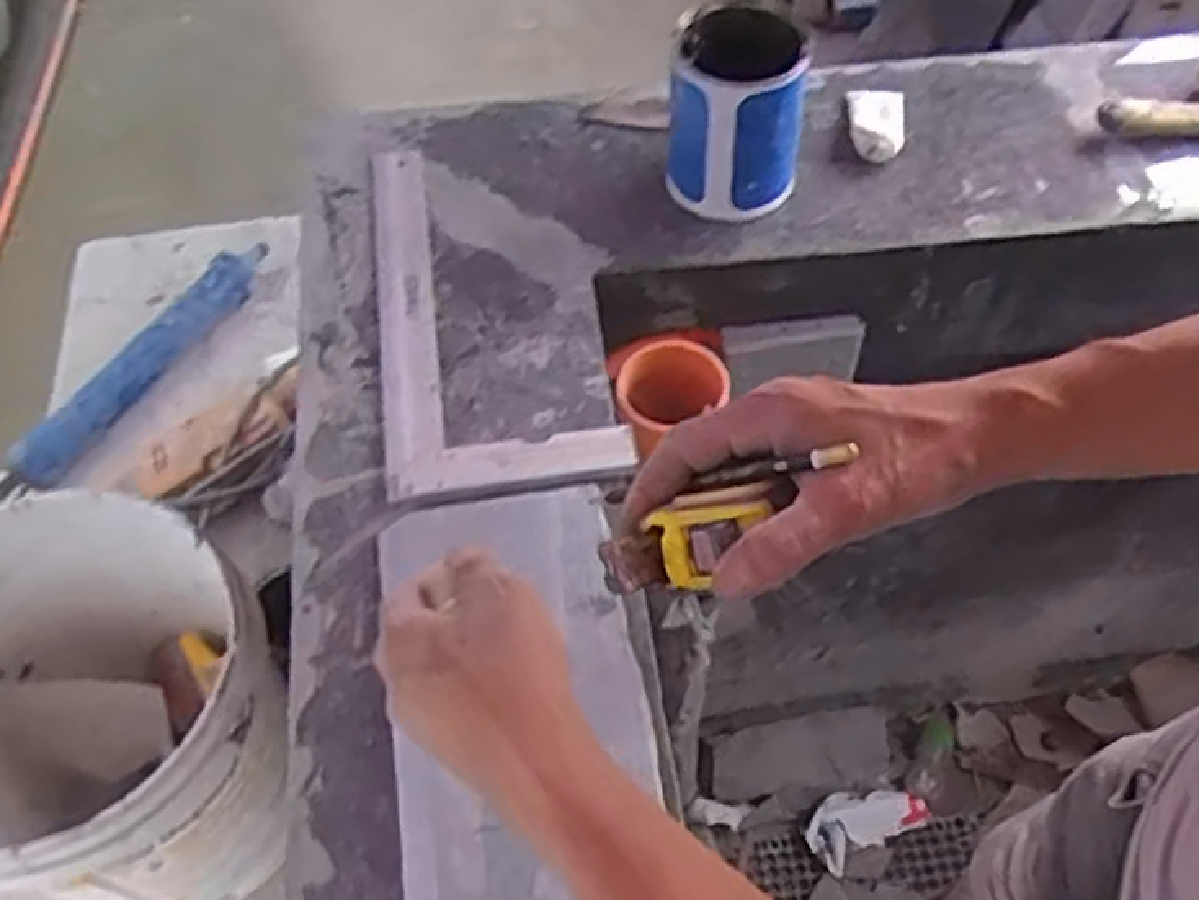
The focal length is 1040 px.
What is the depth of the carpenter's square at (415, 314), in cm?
78.8
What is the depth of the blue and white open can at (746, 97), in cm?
79.1
